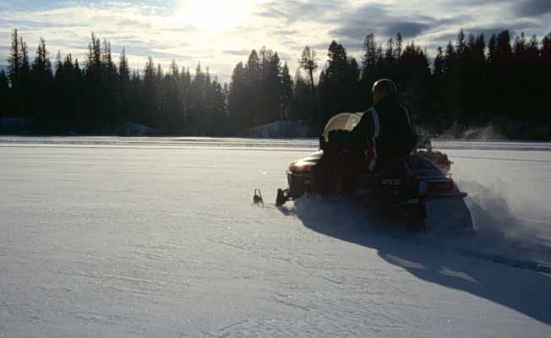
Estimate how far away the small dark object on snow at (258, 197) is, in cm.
714.5
